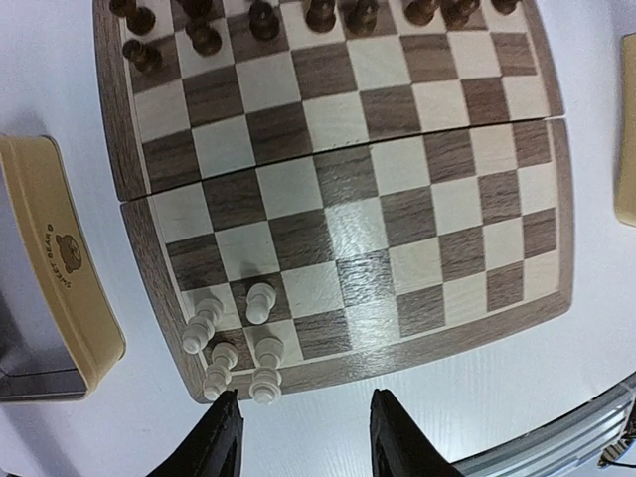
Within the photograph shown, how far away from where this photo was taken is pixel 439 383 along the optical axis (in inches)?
9.26

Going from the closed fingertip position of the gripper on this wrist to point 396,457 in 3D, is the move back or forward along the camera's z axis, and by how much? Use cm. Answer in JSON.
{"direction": "back", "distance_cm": 2.8}

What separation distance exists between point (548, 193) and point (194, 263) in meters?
0.226

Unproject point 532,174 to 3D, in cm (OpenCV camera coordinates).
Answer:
(14.1, -3.7, 18.0)

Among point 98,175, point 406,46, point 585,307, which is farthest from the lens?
point 585,307

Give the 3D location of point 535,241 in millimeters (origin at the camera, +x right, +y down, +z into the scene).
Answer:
(149, 6, 189)

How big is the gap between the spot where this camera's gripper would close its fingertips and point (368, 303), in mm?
107

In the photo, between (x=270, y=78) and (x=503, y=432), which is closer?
(x=270, y=78)

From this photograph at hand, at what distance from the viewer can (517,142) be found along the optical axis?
0.176 meters

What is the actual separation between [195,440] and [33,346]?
0.895 ft

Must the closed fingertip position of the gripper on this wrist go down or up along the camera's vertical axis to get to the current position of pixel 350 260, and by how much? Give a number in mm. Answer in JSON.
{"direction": "up", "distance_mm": 37}

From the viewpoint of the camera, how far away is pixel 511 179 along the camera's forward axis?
18.0 centimetres

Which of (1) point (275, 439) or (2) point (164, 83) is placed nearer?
(2) point (164, 83)

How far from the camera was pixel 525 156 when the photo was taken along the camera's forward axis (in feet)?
0.582

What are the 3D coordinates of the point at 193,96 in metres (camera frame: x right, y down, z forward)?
(-0.063, -0.074, 0.167)

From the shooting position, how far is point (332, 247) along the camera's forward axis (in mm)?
186

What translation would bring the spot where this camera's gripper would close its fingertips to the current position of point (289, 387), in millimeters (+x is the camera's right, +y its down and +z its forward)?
(-12, 47, 111)

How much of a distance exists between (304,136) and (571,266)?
8.21 inches

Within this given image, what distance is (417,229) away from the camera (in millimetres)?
185

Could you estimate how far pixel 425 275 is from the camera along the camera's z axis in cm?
19.1

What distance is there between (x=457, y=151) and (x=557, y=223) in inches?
3.69

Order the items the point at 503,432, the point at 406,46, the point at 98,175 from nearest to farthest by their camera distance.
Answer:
the point at 406,46
the point at 98,175
the point at 503,432

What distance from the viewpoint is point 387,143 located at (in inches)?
6.87

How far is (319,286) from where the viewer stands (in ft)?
0.623

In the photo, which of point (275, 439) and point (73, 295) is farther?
point (275, 439)

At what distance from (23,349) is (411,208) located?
1.125ft

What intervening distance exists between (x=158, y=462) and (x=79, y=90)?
1.061 ft
